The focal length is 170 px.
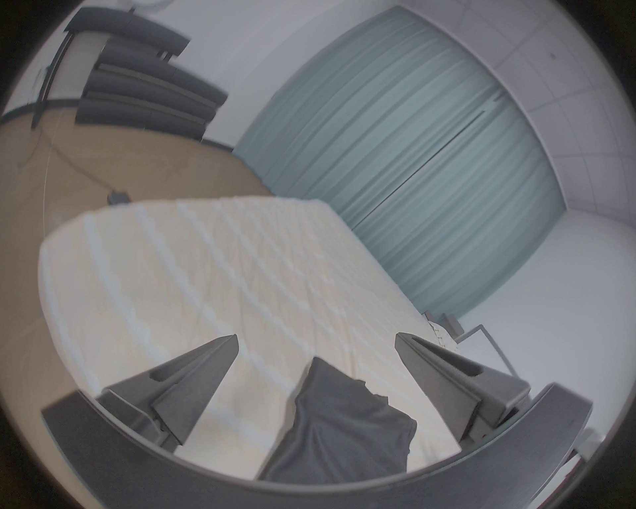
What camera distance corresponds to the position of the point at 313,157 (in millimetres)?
1517

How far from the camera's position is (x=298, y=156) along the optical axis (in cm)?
154.5

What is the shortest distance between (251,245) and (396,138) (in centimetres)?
163.4

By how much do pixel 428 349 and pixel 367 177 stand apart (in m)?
1.626

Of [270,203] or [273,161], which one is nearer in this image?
[270,203]

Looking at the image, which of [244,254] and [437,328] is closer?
[244,254]

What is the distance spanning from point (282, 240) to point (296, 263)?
7.3 cm

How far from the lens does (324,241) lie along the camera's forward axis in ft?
2.205

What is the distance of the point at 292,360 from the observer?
22.5 cm

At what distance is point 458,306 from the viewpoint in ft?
5.184

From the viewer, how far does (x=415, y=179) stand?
1341mm

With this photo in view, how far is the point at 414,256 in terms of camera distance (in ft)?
5.062

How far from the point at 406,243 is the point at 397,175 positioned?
0.634m

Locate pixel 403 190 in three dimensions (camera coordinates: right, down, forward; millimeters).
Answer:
(781, -586, 1396)

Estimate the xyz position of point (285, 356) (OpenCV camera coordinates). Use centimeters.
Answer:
(-4.6, 14.4, 22.1)

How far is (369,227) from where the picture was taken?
1.568 metres

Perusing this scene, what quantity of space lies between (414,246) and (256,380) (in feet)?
5.563

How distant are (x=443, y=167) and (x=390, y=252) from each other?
0.954 metres

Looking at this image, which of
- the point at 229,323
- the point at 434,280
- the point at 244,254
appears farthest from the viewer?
the point at 434,280

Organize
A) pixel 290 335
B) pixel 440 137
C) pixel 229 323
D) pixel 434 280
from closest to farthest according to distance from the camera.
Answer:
pixel 229 323
pixel 290 335
pixel 440 137
pixel 434 280

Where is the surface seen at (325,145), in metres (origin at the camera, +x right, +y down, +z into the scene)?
(0.074, -1.032, 1.455)

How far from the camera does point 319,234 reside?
2.242 feet
